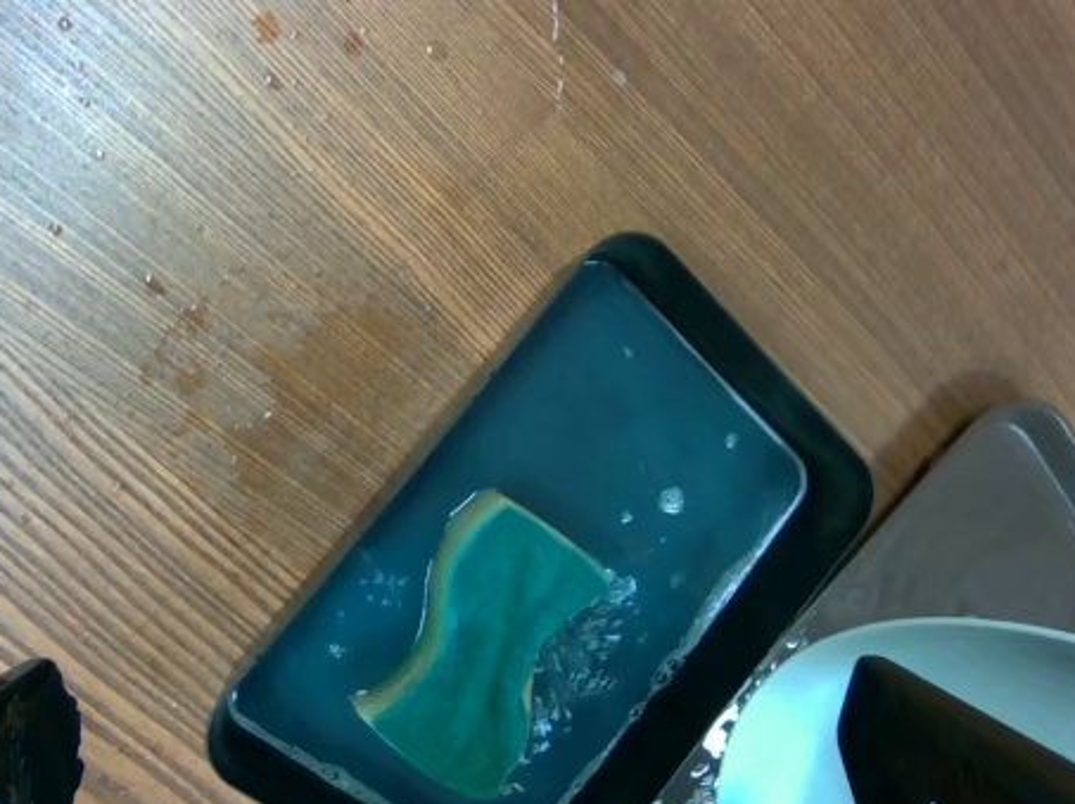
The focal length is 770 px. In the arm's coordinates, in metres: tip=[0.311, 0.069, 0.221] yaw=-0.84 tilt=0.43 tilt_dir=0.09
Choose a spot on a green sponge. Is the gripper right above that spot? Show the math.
Green sponge: at (494, 627)
Going straight down, the gripper lands at: (309, 445)
Gap right in the image ≈ 0.082 m
Gap up in the image ≈ -0.087 m
Image right, in the arm's axes = (cos(yaw), sin(yaw)) = (cos(-0.84), sin(-0.84)) = (0.667, -0.745)
Image up, in the arm's axes = (-sin(yaw), cos(yaw)) = (0.745, 0.667)
Move = gap right × image right + gap up × image up = 0.082 × (0.667, -0.745) + (-0.087) × (0.745, 0.667) = (-0.010, -0.119) m
Target = tip + move = (0.311, 0.069) + (-0.010, -0.119) = (0.301, -0.050) m
Distance to move = √((-0.010)² + (-0.119)²) = 0.119 m
Lined up (within 0.02 m)? 0.119 ≥ 0.02, so no
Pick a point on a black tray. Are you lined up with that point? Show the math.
Black tray: at (838, 485)
Going straight down, the gripper lands at: (309, 445)
Gap right in the image ≈ 0.264 m
Gap up in the image ≈ -0.029 m
Image right, in the arm's axes = (cos(yaw), sin(yaw)) = (cos(-0.84), sin(-0.84)) = (0.667, -0.745)
Image up, in the arm's axes = (-sin(yaw), cos(yaw)) = (0.745, 0.667)
Move = gap right × image right + gap up × image up = 0.264 × (0.667, -0.745) + (-0.029) × (0.745, 0.667) = (0.154, -0.216) m
Target = tip + move = (0.311, 0.069) + (0.154, -0.216) = (0.465, -0.147) m
Distance to move = √(0.154² + (-0.216)²) = 0.265 m
Lined up (within 0.02 m)? 0.265 ≥ 0.02, so no
